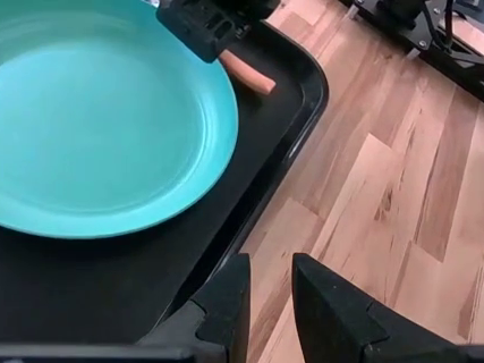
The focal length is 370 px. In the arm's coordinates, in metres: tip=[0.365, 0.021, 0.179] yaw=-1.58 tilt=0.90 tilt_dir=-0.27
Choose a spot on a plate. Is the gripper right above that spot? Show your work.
Plate: at (64, 115)
Where the gripper would land: (176, 354)
Error right in the picture ≈ -0.116 m
Error up in the picture ≈ 0.185 m
Picture right, in the arm's axes = (cos(yaw), sin(yaw)) = (cos(-1.58), sin(-1.58)) = (-0.009, -1.000)
Picture up, in the arm's axes = (-sin(yaw), cos(yaw)) = (1.000, -0.009)
Move = error right × picture right + error up × picture up = -0.116 × (-0.009, -1.000) + 0.185 × (1.000, -0.009) = (0.186, 0.114) m
Target = tip + move = (0.365, 0.021) + (0.186, 0.114) = (0.551, 0.135) m
Distance to move = √(0.186² + 0.114²) = 0.218 m
Lined up (within 0.02 m)? 0.218 ≥ 0.02, so no
